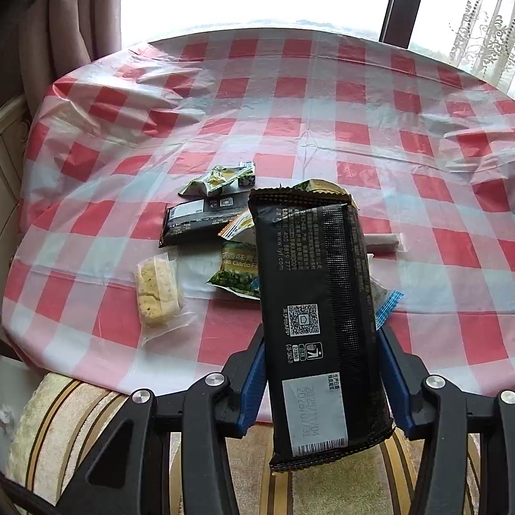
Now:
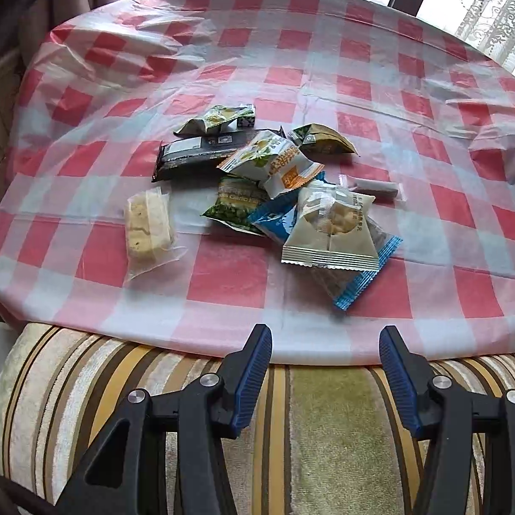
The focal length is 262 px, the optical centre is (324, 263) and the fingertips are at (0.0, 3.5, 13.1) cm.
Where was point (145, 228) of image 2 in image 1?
[155, 294]
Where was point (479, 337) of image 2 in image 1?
[485, 382]
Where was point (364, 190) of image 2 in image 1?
[365, 246]
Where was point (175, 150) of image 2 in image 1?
[179, 214]
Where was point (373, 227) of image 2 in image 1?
[374, 285]
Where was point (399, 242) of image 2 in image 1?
[400, 296]
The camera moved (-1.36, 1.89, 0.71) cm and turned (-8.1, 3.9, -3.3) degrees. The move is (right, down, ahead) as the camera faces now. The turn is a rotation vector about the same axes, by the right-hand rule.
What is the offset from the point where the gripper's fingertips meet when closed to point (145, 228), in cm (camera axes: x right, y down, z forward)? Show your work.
Match in image 1: (155, 294)
Lens distortion: too large to triangulate
Estimated depth ~ 16.1 cm
Right of the camera ~ -13.3 cm
Down from the camera ~ -2.6 cm
From the fingertips = (right, down, depth) - fingertips = (-13.3, -2.6, 16.1) - (0.0, 3.5, 13.1) = (-13.3, -6.1, 3.0) cm
Would the fingertips close on that exact spot? no
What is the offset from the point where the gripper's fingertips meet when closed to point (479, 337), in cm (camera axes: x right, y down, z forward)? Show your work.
Match in image 1: (485, 382)
Lens distortion: too large to triangulate
Estimated depth ~ 19.5 cm
Right of the camera ~ 13.8 cm
Down from the camera ~ 6.5 cm
From the fingertips = (right, down, depth) - fingertips = (13.8, 6.5, 19.5) - (0.0, 3.5, 13.1) = (13.8, 3.0, 6.4) cm
Would the fingertips close on that exact spot? no
